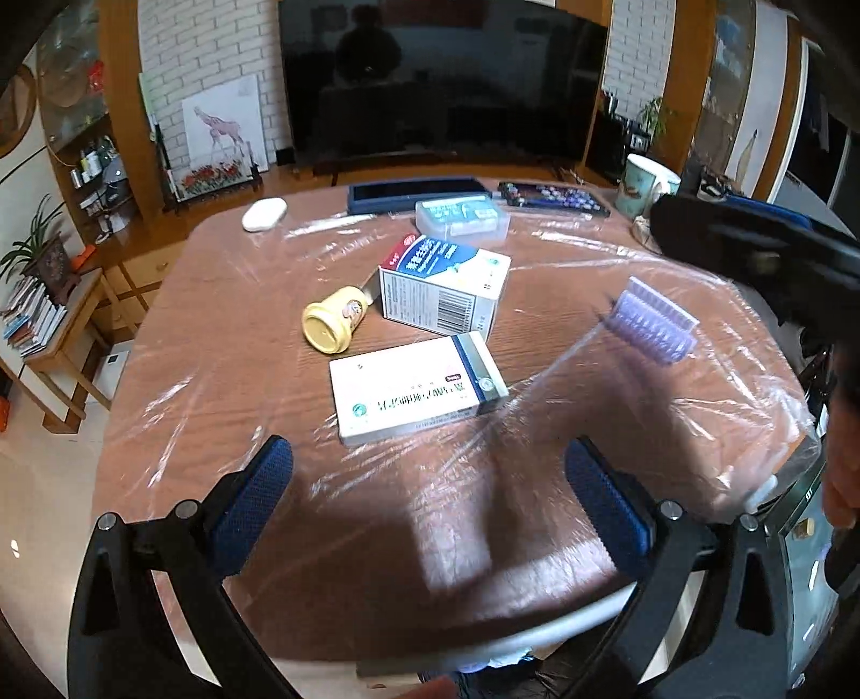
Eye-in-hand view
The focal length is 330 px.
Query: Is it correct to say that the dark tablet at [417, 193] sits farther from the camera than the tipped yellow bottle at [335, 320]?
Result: yes
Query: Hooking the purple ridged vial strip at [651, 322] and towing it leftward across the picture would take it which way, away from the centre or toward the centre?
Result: toward the centre
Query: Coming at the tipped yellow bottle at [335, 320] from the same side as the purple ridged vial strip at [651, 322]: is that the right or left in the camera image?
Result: right
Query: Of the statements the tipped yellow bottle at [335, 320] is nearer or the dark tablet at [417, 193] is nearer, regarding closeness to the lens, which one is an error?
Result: the dark tablet is nearer
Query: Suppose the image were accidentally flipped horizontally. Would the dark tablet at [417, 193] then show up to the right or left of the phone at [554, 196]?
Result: right
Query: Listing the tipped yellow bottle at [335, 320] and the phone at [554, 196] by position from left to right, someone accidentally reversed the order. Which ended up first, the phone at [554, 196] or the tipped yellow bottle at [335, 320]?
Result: the phone
